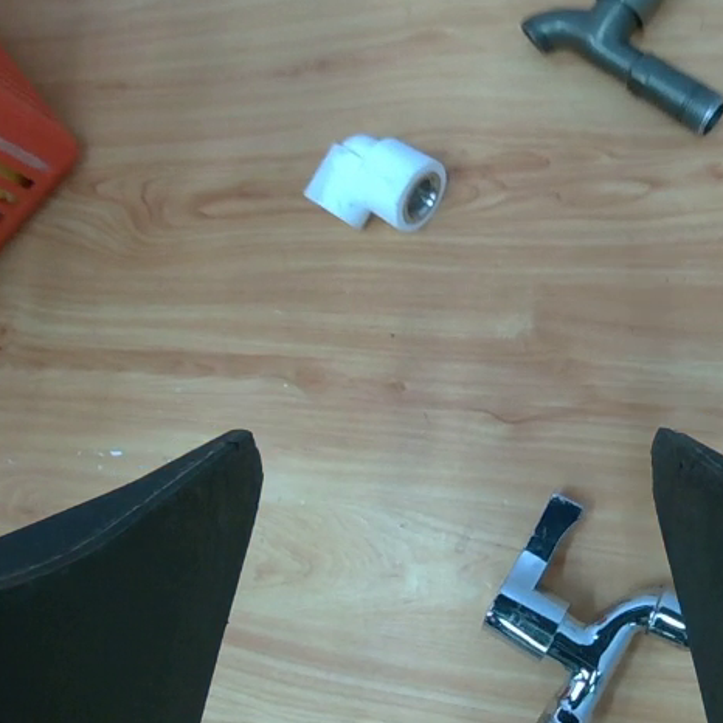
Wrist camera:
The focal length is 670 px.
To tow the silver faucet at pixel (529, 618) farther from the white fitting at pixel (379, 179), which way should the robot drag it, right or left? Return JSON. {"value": "right"}
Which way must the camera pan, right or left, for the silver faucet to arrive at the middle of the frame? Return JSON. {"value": "right"}
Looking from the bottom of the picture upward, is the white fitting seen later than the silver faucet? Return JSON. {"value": "yes"}
